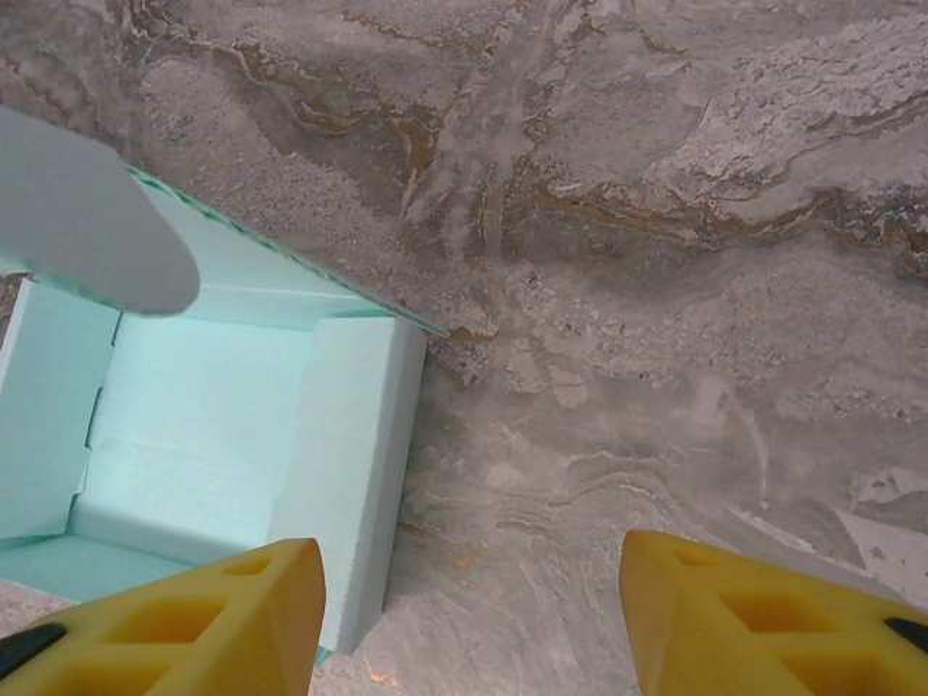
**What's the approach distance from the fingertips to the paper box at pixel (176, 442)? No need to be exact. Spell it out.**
twelve centimetres

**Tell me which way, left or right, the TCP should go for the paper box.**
left

